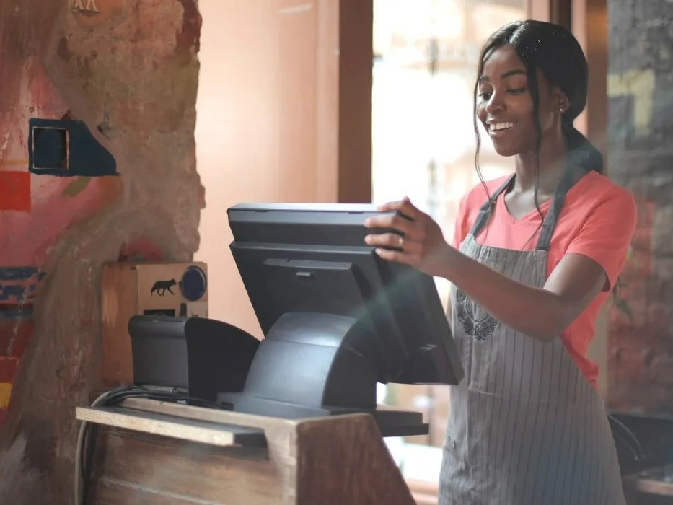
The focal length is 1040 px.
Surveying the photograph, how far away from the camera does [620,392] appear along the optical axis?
3.58 m

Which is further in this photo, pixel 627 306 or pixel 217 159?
pixel 627 306

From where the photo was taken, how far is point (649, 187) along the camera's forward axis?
3531 millimetres

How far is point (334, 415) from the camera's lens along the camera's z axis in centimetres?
138

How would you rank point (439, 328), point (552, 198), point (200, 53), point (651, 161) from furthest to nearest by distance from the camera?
point (651, 161) → point (200, 53) → point (552, 198) → point (439, 328)

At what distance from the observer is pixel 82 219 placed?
6.35ft

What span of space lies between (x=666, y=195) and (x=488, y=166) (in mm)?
943

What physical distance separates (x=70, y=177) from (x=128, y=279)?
0.70 ft

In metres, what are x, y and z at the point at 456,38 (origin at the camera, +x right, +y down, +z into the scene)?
(0.51, -0.92, 4.44)

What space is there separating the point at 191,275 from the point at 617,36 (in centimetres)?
218

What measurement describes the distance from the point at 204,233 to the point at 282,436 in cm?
108

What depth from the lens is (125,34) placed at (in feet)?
6.57

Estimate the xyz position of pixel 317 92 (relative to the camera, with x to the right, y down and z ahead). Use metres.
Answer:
(-0.05, -0.39, 2.55)

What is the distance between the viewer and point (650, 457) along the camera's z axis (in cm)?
337

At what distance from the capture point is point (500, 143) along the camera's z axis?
1868mm

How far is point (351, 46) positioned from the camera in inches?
101

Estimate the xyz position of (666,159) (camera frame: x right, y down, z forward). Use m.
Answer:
(1.12, -0.32, 3.50)

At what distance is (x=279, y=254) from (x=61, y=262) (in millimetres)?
570

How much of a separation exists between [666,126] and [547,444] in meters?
1.99

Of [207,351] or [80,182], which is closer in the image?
[207,351]

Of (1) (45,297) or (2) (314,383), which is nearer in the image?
(2) (314,383)

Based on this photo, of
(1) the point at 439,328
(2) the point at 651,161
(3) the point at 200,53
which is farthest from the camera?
(2) the point at 651,161

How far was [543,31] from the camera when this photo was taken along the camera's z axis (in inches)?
72.4
